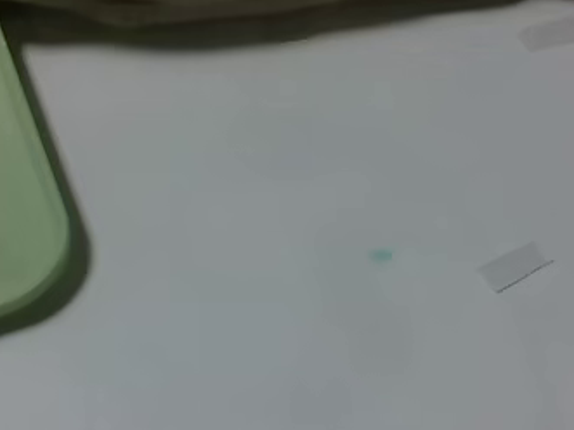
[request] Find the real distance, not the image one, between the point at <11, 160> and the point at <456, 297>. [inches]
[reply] 7.4 in
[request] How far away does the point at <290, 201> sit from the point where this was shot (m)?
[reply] 0.426 m
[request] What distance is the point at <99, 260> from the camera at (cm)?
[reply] 40.6 cm
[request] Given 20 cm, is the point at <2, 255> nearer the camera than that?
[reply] no
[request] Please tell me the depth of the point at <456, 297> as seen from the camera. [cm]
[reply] 40.2 cm
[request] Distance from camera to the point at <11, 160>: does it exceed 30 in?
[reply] no
